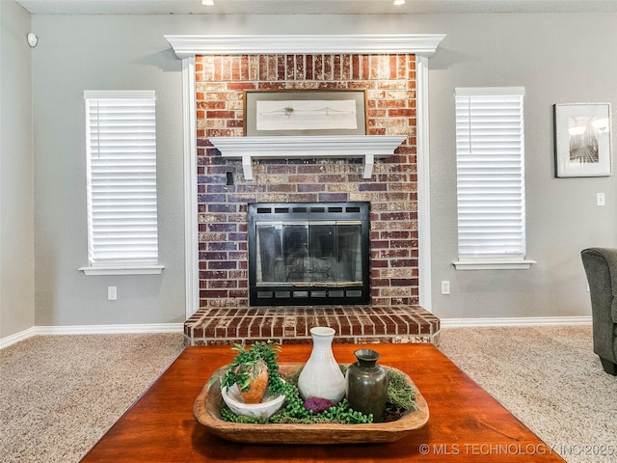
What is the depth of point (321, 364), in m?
0.92
